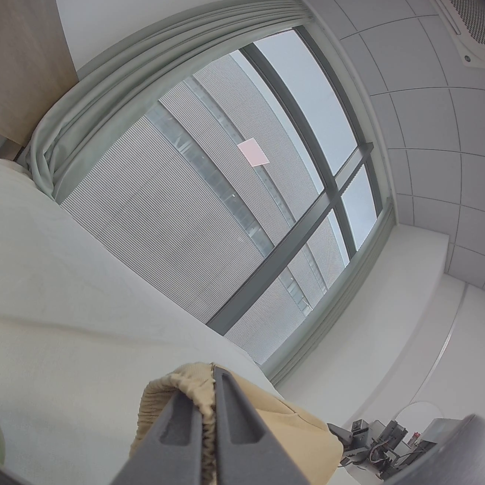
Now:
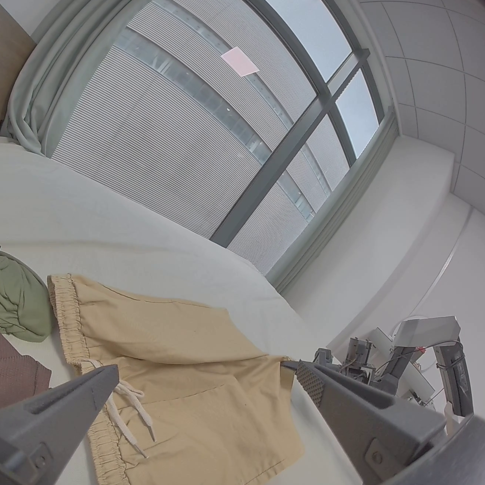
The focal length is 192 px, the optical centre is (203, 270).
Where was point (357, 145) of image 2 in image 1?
[357, 238]
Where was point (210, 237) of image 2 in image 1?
[207, 322]
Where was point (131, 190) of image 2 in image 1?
[132, 260]
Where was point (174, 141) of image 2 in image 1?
[185, 220]
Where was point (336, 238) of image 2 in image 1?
[333, 331]
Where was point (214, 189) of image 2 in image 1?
[216, 274]
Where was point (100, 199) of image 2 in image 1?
[97, 266]
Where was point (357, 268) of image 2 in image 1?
[355, 362]
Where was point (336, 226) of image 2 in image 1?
[333, 319]
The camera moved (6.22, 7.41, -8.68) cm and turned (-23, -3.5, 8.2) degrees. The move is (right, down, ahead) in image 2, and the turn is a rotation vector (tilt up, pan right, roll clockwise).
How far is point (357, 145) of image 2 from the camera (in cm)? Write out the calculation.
Same point in image 1: (357, 238)
Lens distortion: too large to triangulate
Depth by eye ~ 150.6 cm
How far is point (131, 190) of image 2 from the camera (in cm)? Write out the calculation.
Same point in image 1: (132, 260)
Lens distortion: too large to triangulate
Depth by eye ~ 110.1 cm
